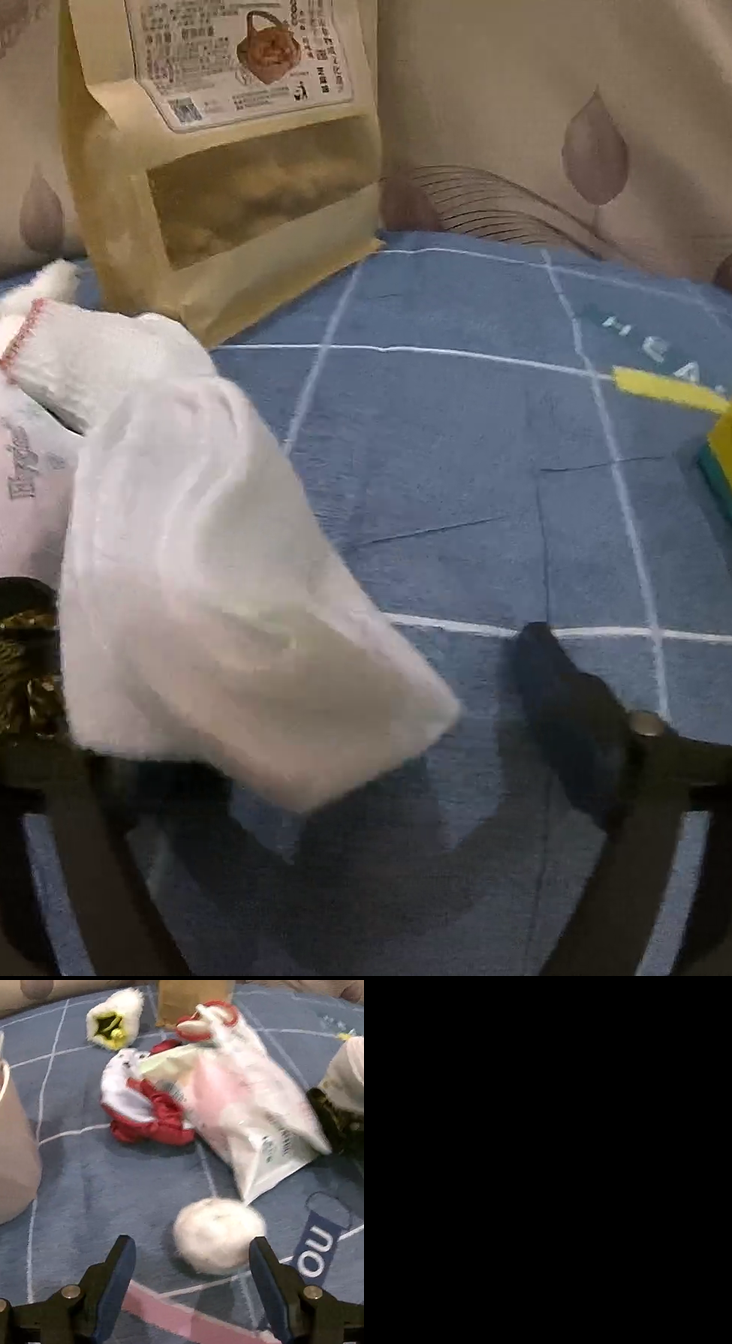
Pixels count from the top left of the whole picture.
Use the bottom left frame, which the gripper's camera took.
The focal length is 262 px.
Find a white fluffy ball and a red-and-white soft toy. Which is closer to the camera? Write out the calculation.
White fluffy ball: at (217, 1236), depth ≈ 12.2 cm
Red-and-white soft toy: at (145, 1109), depth ≈ 16.0 cm
Depths: 12.2 < 16.0
Closer to the camera: white fluffy ball
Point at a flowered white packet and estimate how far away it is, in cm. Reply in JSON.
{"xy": [250, 1115], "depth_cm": 14.2}
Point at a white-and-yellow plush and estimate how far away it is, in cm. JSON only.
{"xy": [115, 1019], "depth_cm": 22.0}
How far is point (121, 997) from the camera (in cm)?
21.7
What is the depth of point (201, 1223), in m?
0.126
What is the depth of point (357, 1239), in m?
0.155
